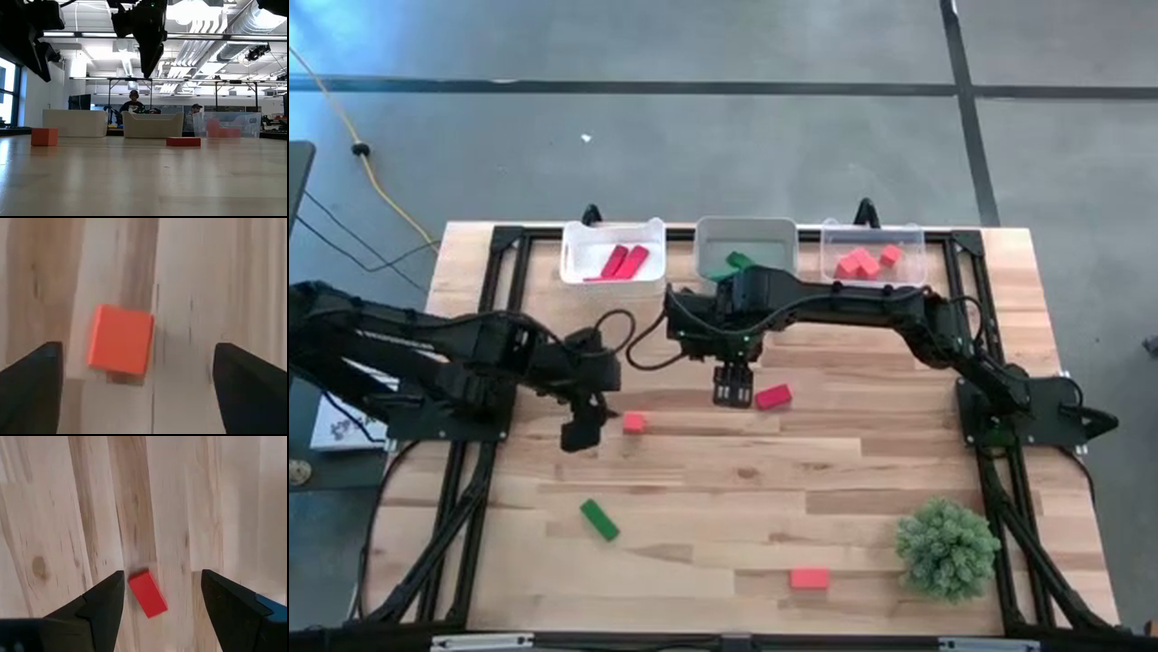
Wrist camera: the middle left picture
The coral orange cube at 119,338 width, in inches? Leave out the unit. 1.1
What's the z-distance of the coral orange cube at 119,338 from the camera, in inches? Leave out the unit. 8.0
